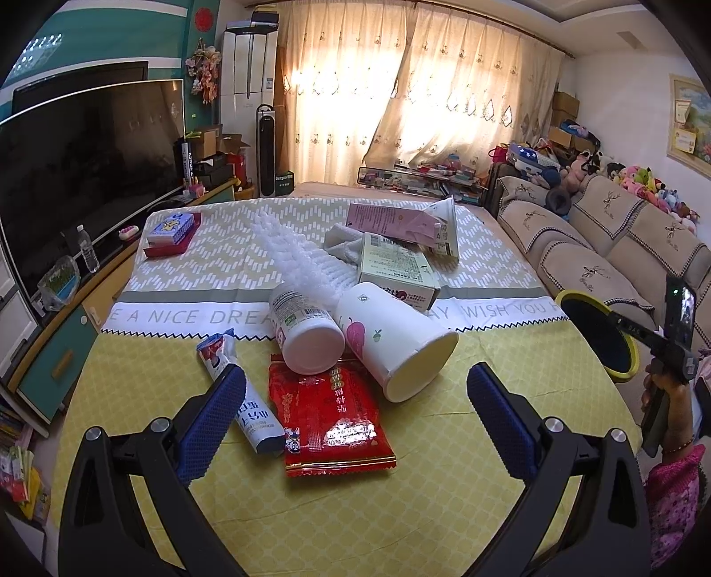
| estimated 3D distance, the surface at 201,172 to the surface at 344,389 | 198.5 cm |
| depth gap the surface at 201,172 vs the surface at 177,220 | 123.3 cm |
| distance from camera to the surface at 445,492 | 13.9 cm |
| the surface at 292,204/the surface at 465,396 farther from lens | The surface at 292,204 |
| depth to the surface at 445,237 | 33.7 cm |
| real distance the surface at 465,396 to the surface at 445,492 | 8.6 cm |
| the surface at 344,389 distance from viewpoint | 18.5 cm |
